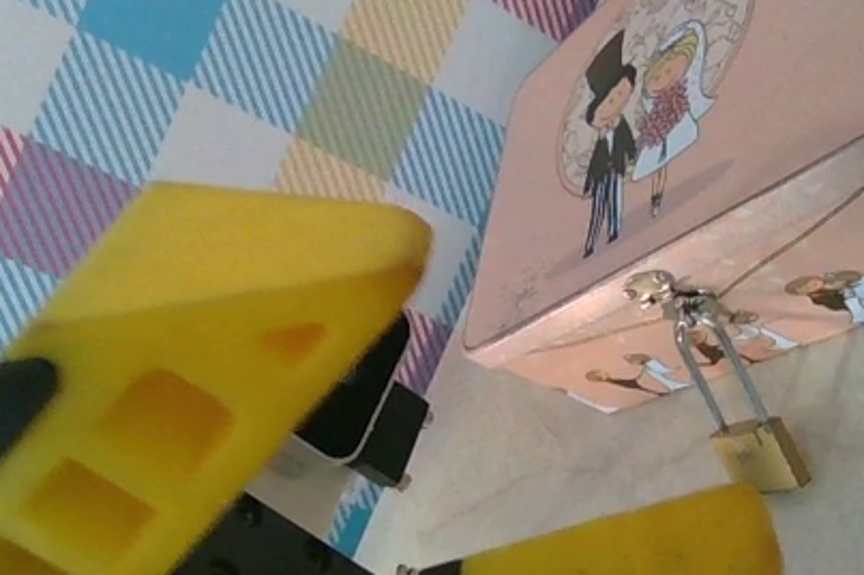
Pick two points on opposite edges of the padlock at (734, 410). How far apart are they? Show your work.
Actual span ≈ 7.9 cm
Edge pixels: (673, 299), (779, 490)
Span in pixels = √((779 − 673)² + (490 − 299)²) = 218 px
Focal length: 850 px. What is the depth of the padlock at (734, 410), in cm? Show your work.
Distance from the camera = focal length × actual span ÷ span in pixels = 850 × 7.9 ÷ 218 = 30.8 cm
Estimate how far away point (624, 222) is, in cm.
32.3
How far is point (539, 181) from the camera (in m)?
0.40
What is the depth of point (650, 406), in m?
0.40
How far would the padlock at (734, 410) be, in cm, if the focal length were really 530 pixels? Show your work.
Distance from the camera = focal length × actual span ÷ span in pixels = 530 × 7.9 ÷ 218 = 19.2 cm
